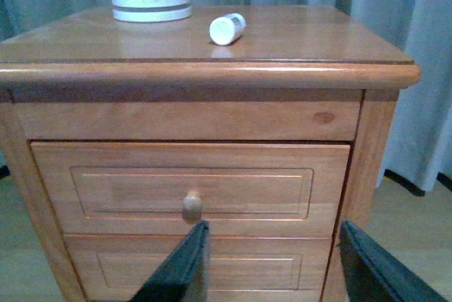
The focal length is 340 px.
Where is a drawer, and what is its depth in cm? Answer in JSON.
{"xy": [108, 188], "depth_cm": 43.2}
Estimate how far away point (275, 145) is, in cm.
39.2
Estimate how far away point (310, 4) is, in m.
0.697
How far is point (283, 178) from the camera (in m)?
0.414
